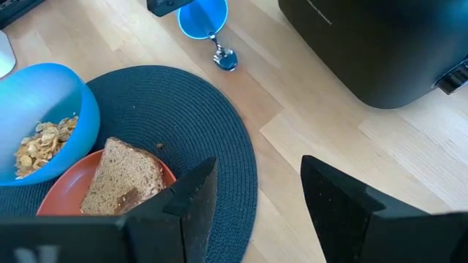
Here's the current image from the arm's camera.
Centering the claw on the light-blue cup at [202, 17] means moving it 0.060m to the left and 0.092m up.
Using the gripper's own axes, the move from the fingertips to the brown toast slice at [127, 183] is 0.139m to the left, 0.105m down and 0.151m forward.
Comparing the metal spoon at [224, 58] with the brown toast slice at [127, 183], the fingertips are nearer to the brown toast slice.
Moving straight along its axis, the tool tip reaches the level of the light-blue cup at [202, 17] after 0.315m.
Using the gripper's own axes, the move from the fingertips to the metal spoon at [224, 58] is 0.023m to the left, 0.033m up and 0.270m forward.
